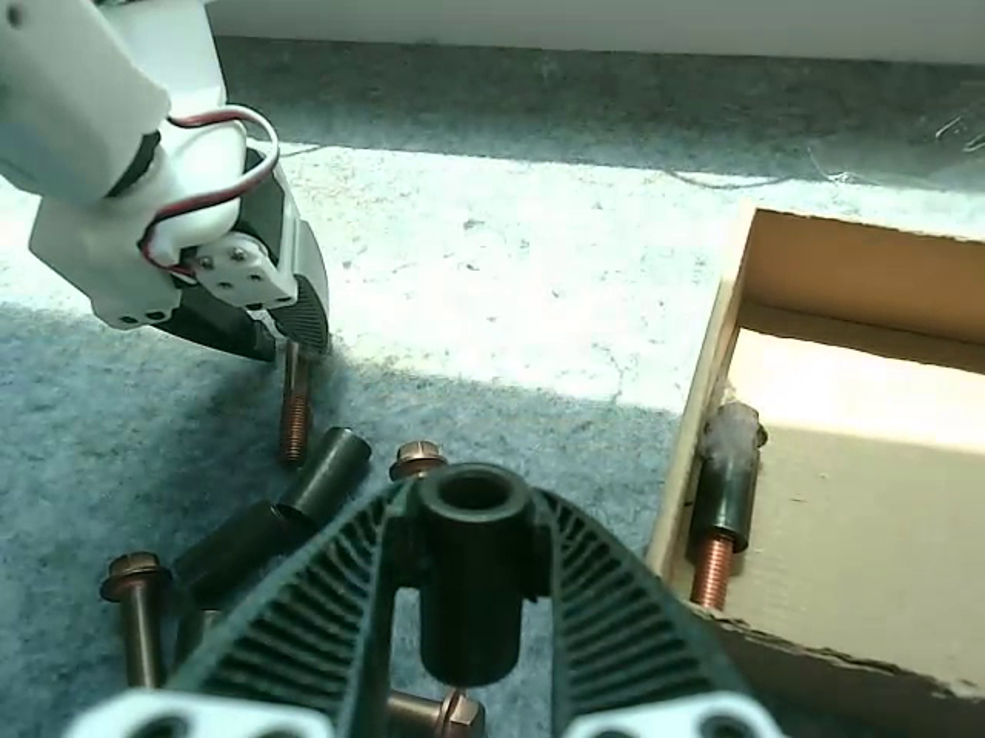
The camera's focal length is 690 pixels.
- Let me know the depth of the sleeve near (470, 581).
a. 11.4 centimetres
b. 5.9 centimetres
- a.
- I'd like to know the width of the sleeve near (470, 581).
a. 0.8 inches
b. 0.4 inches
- a.
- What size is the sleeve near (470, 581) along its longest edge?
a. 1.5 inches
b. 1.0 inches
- a.
